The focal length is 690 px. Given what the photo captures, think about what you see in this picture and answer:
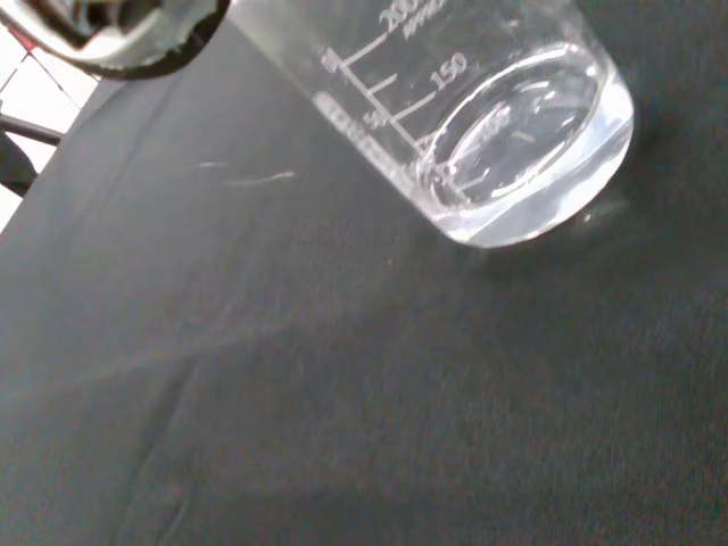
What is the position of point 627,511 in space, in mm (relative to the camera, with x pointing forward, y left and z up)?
(128, -48, -43)

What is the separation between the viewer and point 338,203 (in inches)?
10.47

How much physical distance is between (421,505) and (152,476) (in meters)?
0.121

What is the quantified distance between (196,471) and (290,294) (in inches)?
2.67

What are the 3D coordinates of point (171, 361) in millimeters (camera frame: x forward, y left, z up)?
(282, 79, -35)

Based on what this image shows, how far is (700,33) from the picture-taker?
7.38 inches

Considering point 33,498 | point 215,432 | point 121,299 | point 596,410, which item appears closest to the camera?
point 596,410

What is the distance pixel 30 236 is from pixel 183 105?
0.191m

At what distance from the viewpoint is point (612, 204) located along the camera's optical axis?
173 mm

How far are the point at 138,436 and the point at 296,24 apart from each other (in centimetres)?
17.9

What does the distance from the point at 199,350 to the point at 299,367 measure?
6.6 centimetres

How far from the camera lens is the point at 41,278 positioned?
1.567ft

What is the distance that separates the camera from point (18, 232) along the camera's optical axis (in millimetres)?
608

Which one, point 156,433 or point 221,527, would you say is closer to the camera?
point 221,527

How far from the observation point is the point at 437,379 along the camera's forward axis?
0.179m

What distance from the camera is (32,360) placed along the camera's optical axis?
0.396m

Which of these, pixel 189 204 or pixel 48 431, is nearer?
pixel 48 431

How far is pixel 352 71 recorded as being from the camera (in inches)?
6.22

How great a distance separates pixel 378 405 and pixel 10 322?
36.9cm

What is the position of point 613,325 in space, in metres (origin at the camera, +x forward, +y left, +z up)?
(0.153, -0.054, -0.011)

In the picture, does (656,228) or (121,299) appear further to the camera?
(121,299)

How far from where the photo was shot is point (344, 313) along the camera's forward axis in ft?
0.728

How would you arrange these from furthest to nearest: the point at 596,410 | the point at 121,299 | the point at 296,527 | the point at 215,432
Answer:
the point at 121,299 → the point at 215,432 → the point at 296,527 → the point at 596,410
